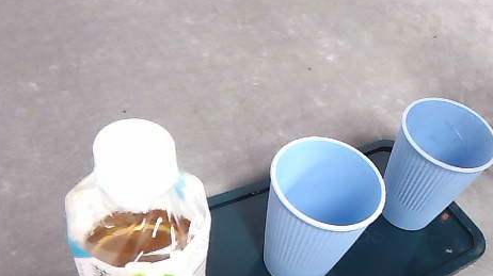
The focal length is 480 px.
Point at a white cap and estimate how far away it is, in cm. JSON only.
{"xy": [136, 158], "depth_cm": 19.1}
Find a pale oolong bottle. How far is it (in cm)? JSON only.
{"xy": [138, 214], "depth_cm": 20.4}
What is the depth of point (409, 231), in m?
0.469
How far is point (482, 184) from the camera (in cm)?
54.1
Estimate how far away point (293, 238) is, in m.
0.335
